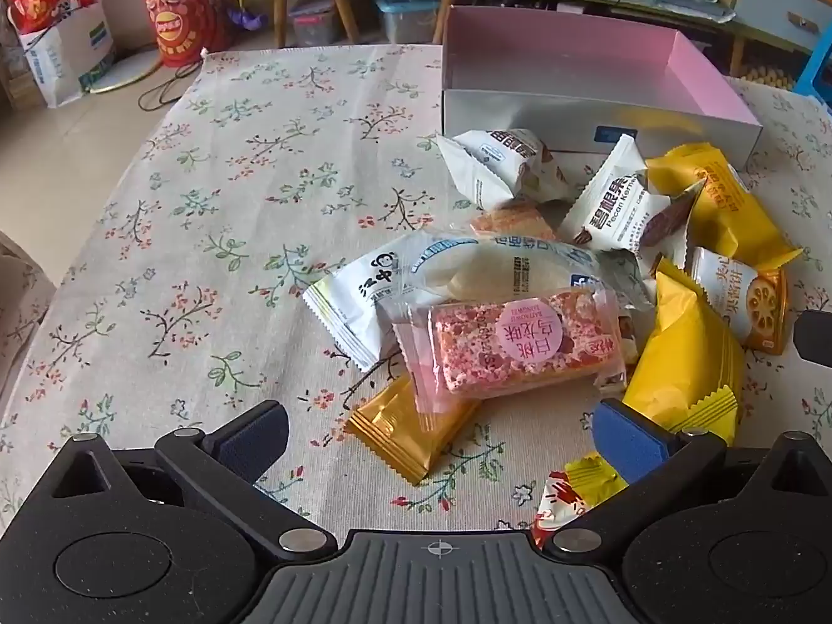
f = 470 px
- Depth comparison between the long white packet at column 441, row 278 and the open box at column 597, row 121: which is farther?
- the open box
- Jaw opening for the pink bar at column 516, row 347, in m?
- About 0.036 m.
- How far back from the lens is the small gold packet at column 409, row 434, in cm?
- 19.6 cm.
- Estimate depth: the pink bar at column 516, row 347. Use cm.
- That's 18.8 cm.
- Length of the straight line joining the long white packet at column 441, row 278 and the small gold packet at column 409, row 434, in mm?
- Roughly 70 mm.
